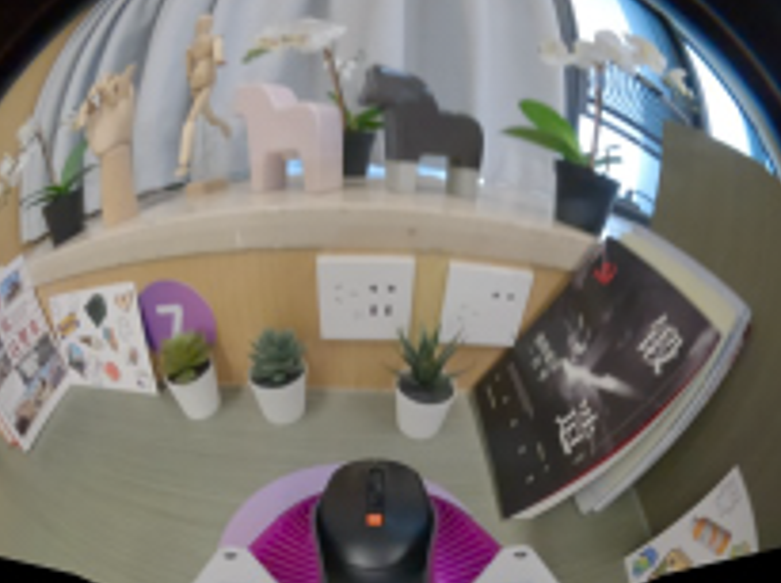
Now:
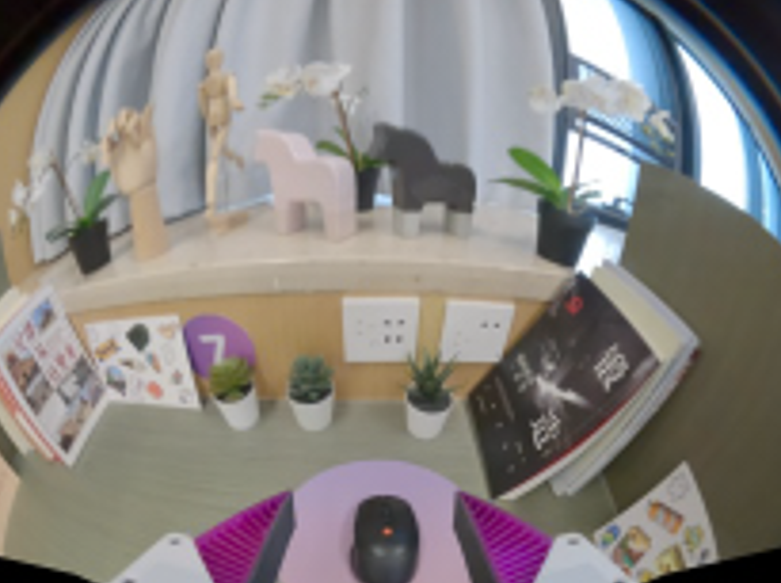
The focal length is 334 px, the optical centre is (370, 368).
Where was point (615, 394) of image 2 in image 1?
[668, 378]
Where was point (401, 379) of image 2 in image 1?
[391, 362]
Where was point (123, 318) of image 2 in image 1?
[83, 288]
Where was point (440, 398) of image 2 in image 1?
[438, 386]
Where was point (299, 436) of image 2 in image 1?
[263, 429]
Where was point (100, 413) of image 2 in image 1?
[61, 396]
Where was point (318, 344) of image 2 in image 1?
[288, 317]
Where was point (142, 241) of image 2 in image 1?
[109, 206]
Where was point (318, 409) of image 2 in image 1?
[284, 395]
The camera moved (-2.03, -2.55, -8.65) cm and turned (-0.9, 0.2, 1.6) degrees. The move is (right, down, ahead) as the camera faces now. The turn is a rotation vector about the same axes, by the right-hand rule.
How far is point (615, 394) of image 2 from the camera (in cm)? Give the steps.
Match in image 1: (668, 378)
Lens distortion: too large to triangulate
Depth ≈ 24.8 cm
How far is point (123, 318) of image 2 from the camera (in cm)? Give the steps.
Match in image 1: (83, 288)
Lens distortion: too large to triangulate
Depth ≈ 38.2 cm
